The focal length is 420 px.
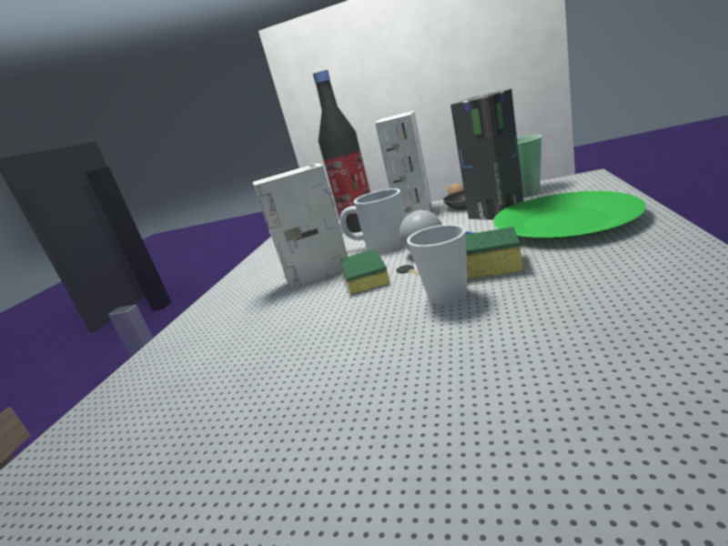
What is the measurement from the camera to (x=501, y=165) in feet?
2.214

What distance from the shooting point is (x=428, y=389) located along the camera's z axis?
35.7 centimetres

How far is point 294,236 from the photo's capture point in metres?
0.627

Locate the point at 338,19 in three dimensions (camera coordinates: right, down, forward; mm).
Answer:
(-66, -643, 1071)

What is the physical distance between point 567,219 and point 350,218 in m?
0.390

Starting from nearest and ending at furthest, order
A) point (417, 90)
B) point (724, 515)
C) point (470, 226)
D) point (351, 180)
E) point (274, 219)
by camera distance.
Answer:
1. point (724, 515)
2. point (274, 219)
3. point (470, 226)
4. point (351, 180)
5. point (417, 90)

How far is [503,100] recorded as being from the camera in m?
0.656

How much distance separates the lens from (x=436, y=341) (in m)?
0.420

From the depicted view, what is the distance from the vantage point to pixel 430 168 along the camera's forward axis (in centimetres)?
117.9

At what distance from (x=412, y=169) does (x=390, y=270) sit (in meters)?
0.249

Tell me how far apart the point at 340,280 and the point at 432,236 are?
0.179 m

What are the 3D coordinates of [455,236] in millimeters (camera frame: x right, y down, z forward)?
(107, -43, 494)

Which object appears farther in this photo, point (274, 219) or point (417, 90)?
point (417, 90)

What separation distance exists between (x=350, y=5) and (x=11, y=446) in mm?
1634

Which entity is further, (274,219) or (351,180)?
(351,180)

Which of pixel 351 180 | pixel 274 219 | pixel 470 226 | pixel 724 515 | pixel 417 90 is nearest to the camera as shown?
pixel 724 515

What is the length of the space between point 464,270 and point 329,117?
0.449m

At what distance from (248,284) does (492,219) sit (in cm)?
42.8

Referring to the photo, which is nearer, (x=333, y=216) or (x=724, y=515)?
(x=724, y=515)

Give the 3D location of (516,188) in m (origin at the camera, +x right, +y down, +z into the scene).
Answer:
(0.257, -0.142, 0.713)

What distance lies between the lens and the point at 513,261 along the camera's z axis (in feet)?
1.668

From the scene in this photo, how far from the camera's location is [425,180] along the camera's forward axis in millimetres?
807

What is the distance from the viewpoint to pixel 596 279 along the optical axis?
1.490 ft
